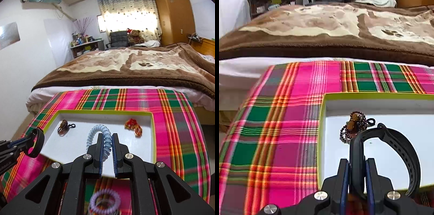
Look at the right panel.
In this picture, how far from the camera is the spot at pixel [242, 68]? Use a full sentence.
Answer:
Seen from the camera, the spot at pixel [242, 68] lies at a depth of 479 millimetres.
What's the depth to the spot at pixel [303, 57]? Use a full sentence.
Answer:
The spot at pixel [303, 57] has a depth from the camera of 503 millimetres.
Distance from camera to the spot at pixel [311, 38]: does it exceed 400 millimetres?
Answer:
Yes.
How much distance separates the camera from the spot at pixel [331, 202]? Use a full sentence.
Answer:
The z-distance from the camera to the spot at pixel [331, 202] is 69 millimetres.
